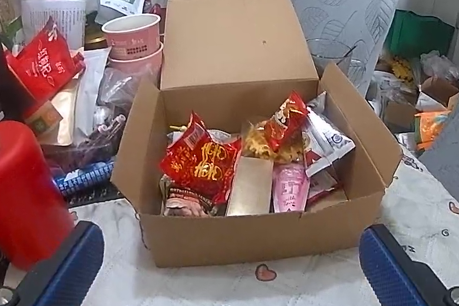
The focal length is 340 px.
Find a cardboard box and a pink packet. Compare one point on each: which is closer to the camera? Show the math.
Cardboard box: pixel (237, 54), depth ~ 50.9 cm
Pink packet: pixel (289, 177), depth ~ 40.6 cm
Compare the depths: 40.6 < 50.9
Closer: pink packet
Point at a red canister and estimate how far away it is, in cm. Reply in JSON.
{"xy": [14, 197], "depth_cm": 26.9}
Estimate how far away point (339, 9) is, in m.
0.73
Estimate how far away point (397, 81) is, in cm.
193.1
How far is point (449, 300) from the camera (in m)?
0.07
